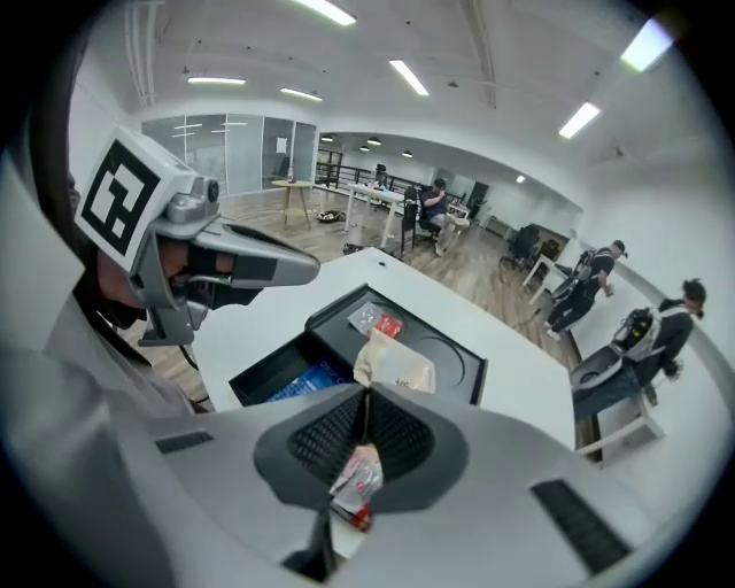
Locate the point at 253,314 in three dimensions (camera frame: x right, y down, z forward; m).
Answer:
(-0.225, 0.031, 0.297)

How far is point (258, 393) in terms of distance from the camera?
0.633ft

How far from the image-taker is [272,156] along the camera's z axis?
3.66m

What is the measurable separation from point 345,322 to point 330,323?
0.02 m

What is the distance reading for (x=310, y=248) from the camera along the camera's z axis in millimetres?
2085

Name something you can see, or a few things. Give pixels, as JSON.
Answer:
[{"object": "tan packet", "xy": [396, 368]}]

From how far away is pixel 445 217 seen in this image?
2408mm

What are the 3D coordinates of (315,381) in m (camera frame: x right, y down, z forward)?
(-0.075, 0.115, 0.219)

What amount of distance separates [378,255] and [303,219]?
277.6 centimetres

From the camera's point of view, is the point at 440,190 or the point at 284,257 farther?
the point at 440,190

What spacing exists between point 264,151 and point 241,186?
116.6cm

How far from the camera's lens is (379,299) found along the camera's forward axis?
29.5cm

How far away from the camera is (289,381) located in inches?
8.49

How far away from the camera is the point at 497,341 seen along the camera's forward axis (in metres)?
0.38

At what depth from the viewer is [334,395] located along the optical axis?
0.09 meters

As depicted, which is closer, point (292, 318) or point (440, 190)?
point (292, 318)

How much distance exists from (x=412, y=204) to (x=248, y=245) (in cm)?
254.9

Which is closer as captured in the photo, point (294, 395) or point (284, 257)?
point (284, 257)
